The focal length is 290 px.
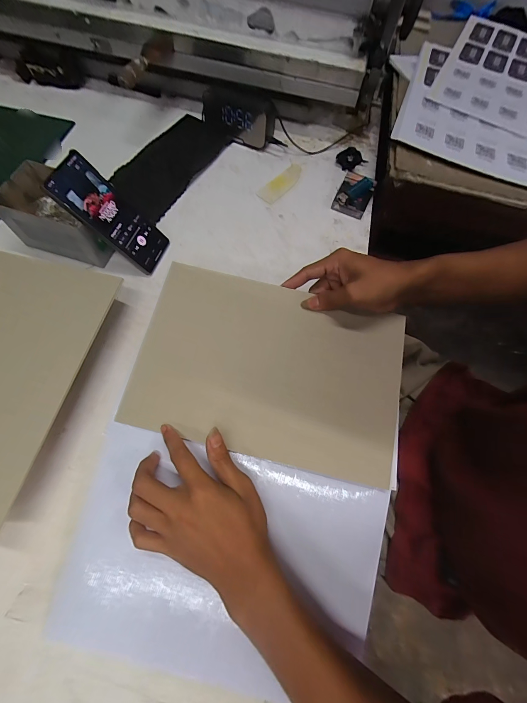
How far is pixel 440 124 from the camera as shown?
0.52 metres

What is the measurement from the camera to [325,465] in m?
0.31

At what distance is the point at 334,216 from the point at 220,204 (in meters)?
0.21

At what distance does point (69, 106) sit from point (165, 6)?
0.29 meters

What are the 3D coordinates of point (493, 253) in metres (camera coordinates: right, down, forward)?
(0.270, -0.115, 0.344)

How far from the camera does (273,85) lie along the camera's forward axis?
1.879ft

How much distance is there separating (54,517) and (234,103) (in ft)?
2.41

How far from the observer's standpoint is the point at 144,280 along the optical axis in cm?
46.2

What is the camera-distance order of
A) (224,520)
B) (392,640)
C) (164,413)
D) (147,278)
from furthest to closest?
1. (392,640)
2. (147,278)
3. (164,413)
4. (224,520)

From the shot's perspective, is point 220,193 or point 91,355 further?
point 220,193

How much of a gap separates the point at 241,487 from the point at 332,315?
22.2 cm

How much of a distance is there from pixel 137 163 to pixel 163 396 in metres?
0.50

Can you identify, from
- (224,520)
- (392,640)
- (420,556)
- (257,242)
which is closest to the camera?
(224,520)

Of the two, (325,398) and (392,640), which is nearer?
(325,398)

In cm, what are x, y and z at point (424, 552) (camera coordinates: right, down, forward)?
(20.6, 25.7, 37.4)

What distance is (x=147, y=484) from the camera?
268 mm

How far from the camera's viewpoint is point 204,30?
0.59 m

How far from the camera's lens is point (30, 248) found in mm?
475

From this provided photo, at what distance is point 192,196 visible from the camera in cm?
54.2

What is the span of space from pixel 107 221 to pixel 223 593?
1.519ft

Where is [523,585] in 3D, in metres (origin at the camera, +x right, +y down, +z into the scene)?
(0.209, 0.189, 0.235)

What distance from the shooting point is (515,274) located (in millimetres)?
339

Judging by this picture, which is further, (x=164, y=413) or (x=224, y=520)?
(x=164, y=413)
